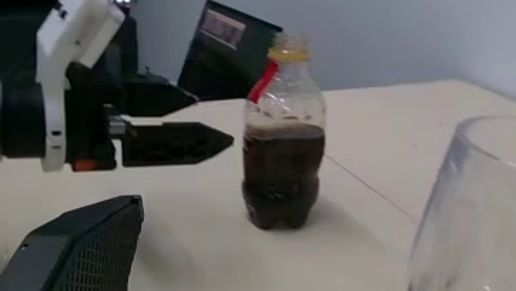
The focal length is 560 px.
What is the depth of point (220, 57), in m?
0.970
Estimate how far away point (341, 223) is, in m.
0.470
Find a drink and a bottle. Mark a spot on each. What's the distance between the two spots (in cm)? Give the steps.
Drink: at (284, 156), depth ≈ 41.4 cm
Bottle: at (284, 109), depth ≈ 41.0 cm
Offset in the image plane ≈ 3.4 cm
Depth offset = 41.4 - 41.0 = 0.4 cm
Straight-line distance = √(offset in the image plane² + depth offset²) = √(3.4² + 0.4²) = 3.4 cm
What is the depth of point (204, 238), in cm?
42.9
